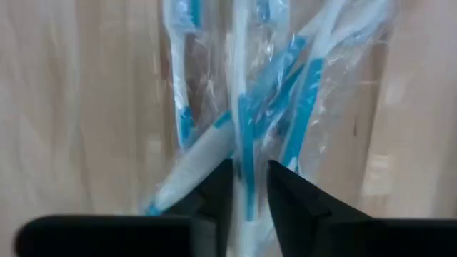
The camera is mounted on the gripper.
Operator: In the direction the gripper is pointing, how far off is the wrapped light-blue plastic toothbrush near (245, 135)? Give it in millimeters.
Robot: 6 mm
